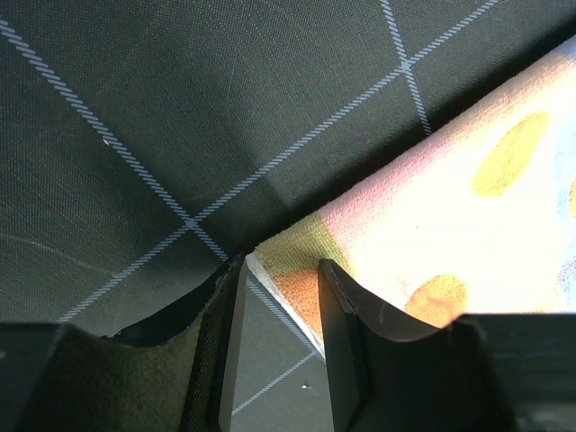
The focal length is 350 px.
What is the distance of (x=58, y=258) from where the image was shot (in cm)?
12.6

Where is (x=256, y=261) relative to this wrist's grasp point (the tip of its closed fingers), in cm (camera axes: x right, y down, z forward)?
(-1.0, 0.0, 0.0)

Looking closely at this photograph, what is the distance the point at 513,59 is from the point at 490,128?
34 millimetres

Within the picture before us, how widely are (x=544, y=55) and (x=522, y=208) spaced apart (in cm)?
7.6

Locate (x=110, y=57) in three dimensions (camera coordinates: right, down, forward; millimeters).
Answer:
(-53, -48, 104)

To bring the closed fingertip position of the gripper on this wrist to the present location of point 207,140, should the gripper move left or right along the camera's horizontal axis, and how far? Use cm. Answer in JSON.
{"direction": "left", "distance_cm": 2.5}

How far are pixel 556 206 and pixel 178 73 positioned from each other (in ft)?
0.69

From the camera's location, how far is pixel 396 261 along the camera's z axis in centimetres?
17.4

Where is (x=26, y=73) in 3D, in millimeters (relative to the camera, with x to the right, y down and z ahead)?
(-74, -41, 99)

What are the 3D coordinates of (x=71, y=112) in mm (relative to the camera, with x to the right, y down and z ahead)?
(-67, -32, 107)

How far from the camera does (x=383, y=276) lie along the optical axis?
0.18 m

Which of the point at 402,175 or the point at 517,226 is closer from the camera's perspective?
the point at 402,175

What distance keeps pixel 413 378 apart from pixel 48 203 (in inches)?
4.79

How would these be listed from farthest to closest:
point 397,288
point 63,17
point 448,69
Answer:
point 397,288, point 448,69, point 63,17

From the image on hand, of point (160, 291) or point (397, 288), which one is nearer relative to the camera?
point (160, 291)

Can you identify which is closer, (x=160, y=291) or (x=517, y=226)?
(x=160, y=291)

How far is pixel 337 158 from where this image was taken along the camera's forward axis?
0.15m

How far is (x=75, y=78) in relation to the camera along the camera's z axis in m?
0.10

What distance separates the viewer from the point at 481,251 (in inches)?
7.65

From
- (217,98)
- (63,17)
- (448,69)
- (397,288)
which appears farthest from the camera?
(397,288)

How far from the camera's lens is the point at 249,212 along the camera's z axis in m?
0.14

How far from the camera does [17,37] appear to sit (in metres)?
0.10

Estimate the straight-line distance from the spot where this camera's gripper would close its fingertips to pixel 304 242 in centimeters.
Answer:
1.3

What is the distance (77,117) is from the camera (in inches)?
4.26

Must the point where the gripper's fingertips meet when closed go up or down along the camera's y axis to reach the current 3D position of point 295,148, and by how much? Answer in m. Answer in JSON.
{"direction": "up", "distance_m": 0.046}

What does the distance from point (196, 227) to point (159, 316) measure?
59mm
